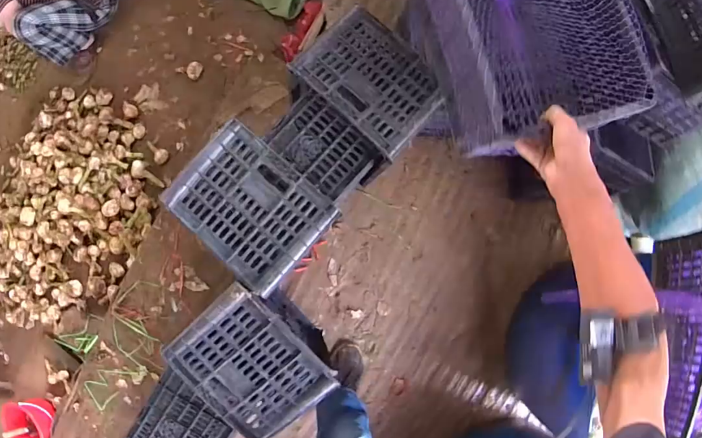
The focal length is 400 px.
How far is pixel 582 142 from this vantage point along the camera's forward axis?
421 mm

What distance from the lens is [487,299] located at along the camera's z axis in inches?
48.68

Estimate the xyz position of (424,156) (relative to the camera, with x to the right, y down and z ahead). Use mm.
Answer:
(230, -187, 1219)

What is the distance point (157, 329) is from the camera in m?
1.102

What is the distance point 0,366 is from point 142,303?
0.892 meters

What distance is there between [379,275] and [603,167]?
0.711m

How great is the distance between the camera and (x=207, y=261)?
3.892 ft

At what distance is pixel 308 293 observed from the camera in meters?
1.171

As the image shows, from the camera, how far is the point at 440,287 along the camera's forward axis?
1212 millimetres

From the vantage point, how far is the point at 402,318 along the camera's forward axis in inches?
46.91

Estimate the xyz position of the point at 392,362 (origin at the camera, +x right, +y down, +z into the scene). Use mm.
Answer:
(140, 439, 1177)

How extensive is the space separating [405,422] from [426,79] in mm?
989

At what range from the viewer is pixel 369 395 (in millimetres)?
1152

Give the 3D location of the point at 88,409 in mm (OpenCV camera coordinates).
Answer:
(-875, 711, 1071)

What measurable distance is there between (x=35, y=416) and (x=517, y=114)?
1.680m

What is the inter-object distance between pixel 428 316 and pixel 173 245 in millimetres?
813

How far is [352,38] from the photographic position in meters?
0.800
